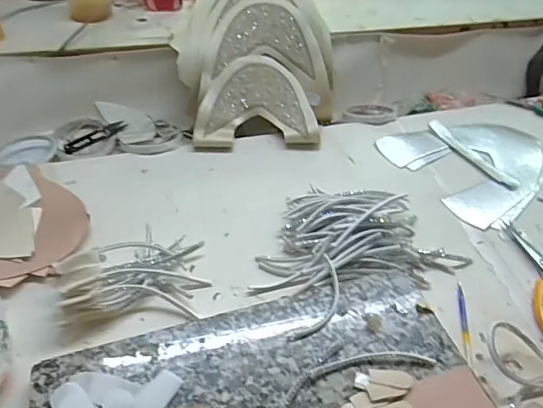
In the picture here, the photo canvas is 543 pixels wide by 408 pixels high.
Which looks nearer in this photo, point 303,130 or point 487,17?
point 303,130

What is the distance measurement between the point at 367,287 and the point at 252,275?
0.127m

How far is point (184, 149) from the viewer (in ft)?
2.221

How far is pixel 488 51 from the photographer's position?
2.711ft

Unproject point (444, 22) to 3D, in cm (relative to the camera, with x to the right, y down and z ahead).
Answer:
(30.4, -31.8, 80.6)

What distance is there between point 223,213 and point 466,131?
0.418 metres

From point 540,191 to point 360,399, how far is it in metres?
0.436

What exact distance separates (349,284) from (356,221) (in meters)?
0.081

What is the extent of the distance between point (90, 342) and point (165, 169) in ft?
0.878

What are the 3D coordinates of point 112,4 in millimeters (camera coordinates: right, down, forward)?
(-277, -347, 803)

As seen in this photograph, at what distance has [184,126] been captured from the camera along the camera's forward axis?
29.01 inches

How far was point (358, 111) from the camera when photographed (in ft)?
2.666

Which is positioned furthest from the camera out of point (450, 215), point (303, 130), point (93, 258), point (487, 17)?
point (487, 17)

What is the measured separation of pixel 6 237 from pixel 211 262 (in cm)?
23.5

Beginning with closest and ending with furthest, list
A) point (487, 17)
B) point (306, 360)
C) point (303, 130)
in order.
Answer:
point (306, 360), point (303, 130), point (487, 17)

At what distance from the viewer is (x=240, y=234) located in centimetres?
56.1

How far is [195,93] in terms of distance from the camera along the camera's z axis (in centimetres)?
68.6

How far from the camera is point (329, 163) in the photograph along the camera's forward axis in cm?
66.7

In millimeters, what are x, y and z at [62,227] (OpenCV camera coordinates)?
(-244, 27, 536)

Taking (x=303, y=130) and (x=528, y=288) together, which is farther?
(x=303, y=130)

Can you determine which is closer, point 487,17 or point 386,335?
point 386,335

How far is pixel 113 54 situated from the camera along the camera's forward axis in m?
0.701

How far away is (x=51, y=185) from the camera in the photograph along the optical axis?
58.5 cm
